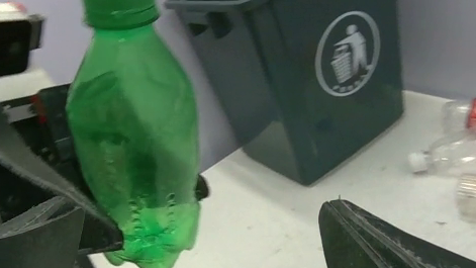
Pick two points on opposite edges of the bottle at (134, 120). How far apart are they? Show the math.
Real span ≈ 5.7 cm
Edge pixels: (73, 137), (196, 105)
Span in pixels = √((196 - 73)² + (137 - 105)²) = 127 px
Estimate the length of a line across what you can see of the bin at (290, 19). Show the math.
Real span ≈ 33.4 cm
Edge pixels: (220, 101), (396, 9)
Span in pixels = √((396 - 220)² + (101 - 9)²) = 199 px
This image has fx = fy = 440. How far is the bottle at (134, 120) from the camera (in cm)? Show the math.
Depth = focal length · real span / span in pixels = 440 · 5.7 / 127 = 19.7 cm
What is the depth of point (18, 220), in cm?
11.7
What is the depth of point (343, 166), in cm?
77.0
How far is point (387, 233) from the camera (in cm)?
10.7
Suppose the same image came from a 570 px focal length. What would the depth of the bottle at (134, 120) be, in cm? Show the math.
Depth = focal length · real span / span in pixels = 570 · 5.7 / 127 = 25.6 cm
